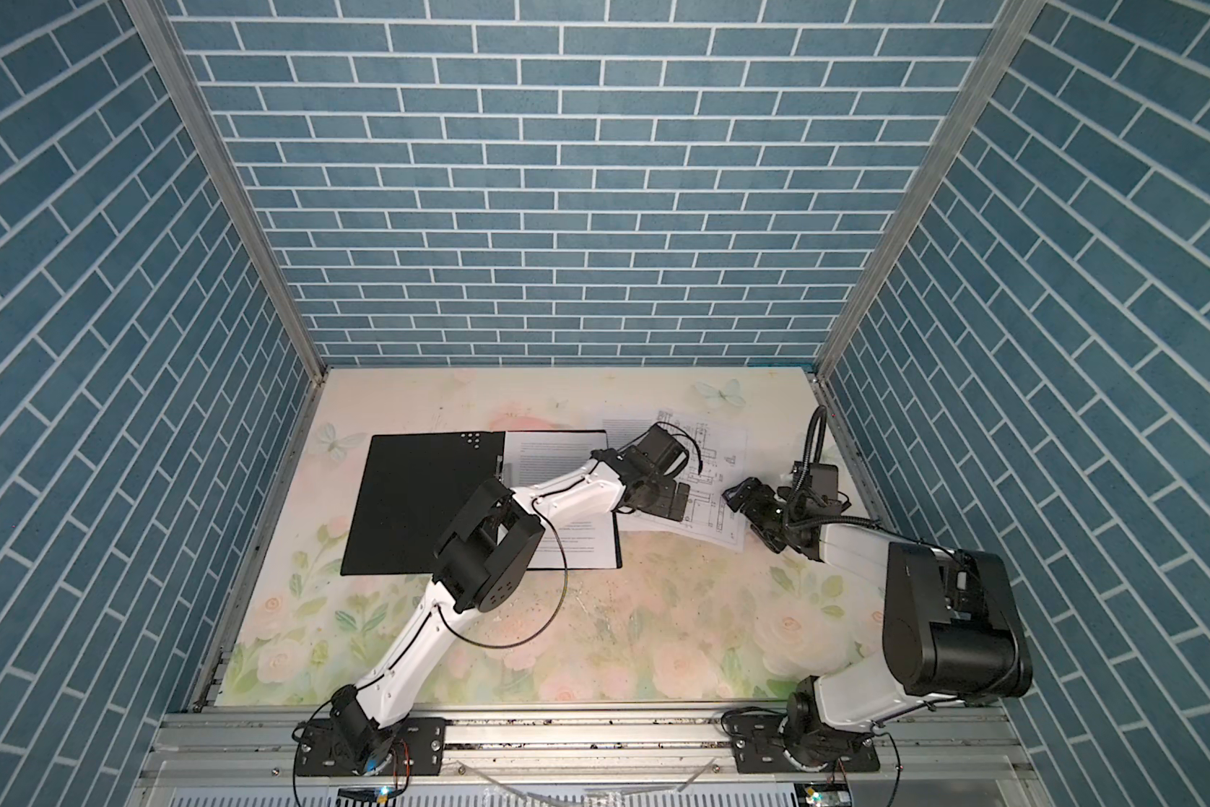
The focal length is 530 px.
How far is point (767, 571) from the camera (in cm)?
92.8
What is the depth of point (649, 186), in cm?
94.2
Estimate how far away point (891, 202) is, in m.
0.97
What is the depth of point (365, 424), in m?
1.13
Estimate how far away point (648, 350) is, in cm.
125.2
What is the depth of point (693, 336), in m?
1.22
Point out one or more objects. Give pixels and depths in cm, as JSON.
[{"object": "aluminium front rail frame", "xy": [676, 775], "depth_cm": 73.6}]
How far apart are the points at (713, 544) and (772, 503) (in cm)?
14.9
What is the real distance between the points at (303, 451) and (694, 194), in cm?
91.0
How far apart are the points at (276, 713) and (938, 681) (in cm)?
84.9
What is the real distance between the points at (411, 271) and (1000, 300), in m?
1.00
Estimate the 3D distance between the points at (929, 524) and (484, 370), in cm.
93.0
